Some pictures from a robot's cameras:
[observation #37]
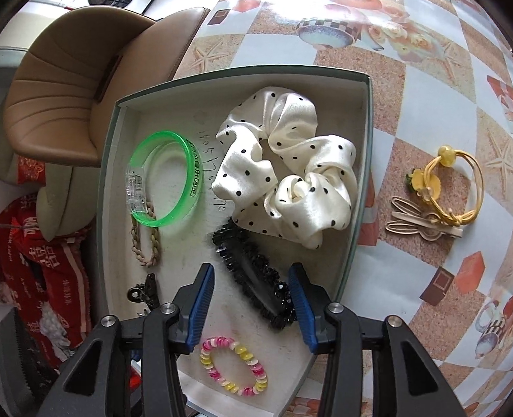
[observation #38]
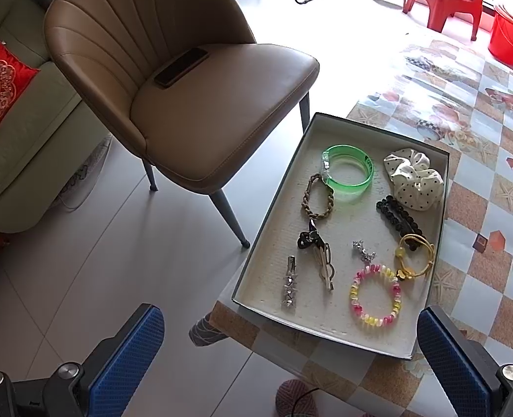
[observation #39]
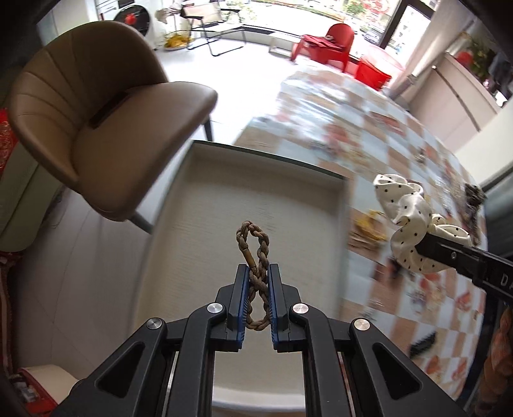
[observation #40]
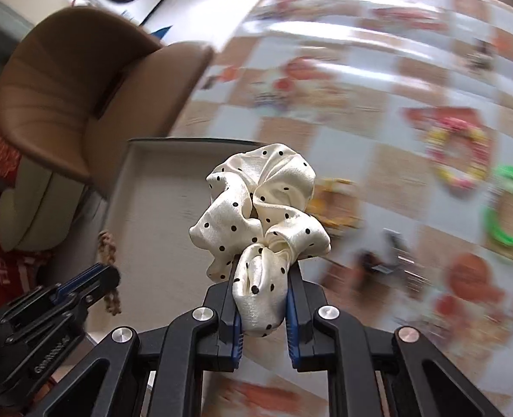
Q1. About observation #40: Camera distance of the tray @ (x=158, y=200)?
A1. 32.4 cm.

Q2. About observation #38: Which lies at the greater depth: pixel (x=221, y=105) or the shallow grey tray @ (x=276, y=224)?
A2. Pixel (x=221, y=105).

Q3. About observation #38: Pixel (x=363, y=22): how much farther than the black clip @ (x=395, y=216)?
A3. 113.0 cm.

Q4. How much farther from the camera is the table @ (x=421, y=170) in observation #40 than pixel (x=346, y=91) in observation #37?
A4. 12.6 cm.

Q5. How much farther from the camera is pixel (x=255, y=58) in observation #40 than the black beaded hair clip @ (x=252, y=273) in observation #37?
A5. 20.1 cm.

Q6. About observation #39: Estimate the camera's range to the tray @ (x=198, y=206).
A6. 23.5 cm.

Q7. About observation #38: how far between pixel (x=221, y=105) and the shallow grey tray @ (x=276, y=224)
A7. 41.0 cm.

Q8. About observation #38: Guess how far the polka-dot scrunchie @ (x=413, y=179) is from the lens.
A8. 35.2 cm.

